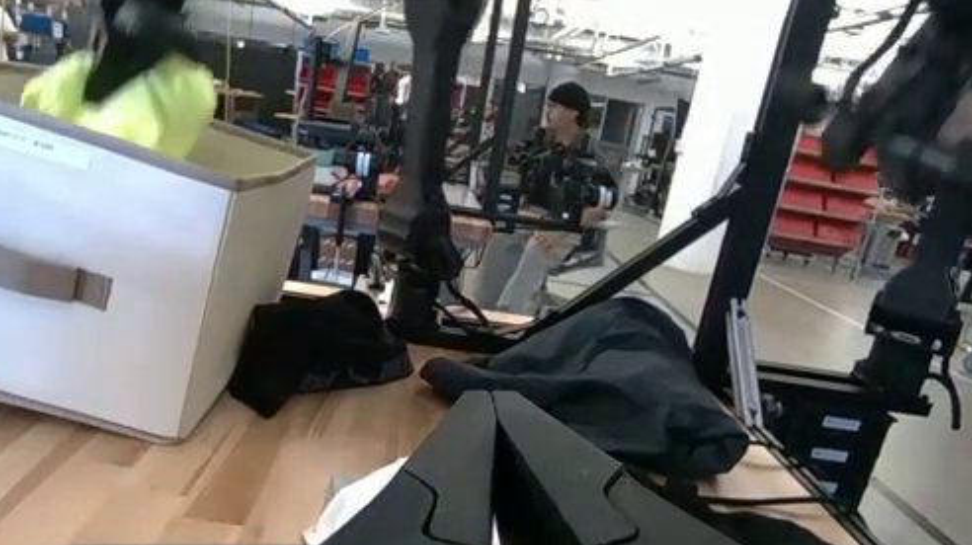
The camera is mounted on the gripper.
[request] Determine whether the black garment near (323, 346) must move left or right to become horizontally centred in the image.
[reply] right
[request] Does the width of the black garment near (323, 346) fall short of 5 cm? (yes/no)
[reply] no
